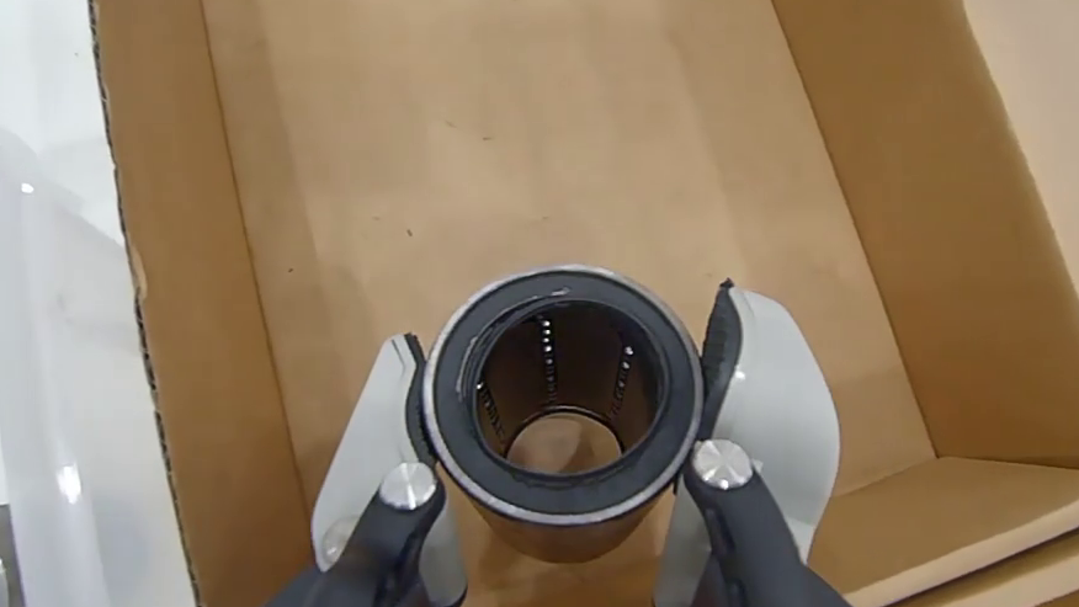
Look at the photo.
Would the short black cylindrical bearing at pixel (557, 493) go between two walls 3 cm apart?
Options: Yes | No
No
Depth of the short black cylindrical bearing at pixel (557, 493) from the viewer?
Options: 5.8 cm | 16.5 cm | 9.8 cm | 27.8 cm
9.8 cm
